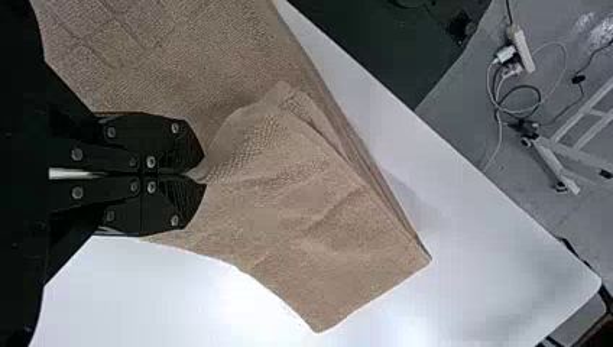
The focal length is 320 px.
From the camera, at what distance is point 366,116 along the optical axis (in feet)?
1.024

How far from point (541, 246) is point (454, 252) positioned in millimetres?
158

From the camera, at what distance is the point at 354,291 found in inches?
15.19

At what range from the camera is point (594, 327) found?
1634 millimetres

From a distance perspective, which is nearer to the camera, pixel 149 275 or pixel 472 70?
pixel 149 275

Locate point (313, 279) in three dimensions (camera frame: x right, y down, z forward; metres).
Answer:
(0.002, 0.125, 0.364)

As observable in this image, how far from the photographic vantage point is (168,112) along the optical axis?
10.07 inches

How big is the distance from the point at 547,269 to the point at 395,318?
268 mm

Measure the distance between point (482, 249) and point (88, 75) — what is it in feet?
1.629

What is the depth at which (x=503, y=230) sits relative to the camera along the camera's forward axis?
0.437 metres

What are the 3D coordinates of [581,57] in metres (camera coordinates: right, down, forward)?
(1.142, -0.486, 1.314)

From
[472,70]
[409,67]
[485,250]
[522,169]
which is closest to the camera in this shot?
[485,250]

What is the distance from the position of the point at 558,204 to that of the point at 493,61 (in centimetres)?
100.1

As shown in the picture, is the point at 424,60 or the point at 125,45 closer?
the point at 125,45

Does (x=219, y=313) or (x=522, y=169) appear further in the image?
(x=522, y=169)

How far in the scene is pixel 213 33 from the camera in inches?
9.59

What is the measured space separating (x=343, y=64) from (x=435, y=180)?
0.180 metres

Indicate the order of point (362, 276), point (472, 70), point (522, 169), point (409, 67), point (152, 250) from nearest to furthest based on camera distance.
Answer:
point (152, 250) → point (362, 276) → point (409, 67) → point (472, 70) → point (522, 169)

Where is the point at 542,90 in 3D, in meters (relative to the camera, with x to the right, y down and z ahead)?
(0.998, -0.353, 1.339)

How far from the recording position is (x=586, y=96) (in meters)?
1.404

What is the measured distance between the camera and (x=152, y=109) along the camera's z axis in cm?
25.5

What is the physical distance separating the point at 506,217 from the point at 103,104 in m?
0.483

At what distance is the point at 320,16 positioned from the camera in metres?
0.690
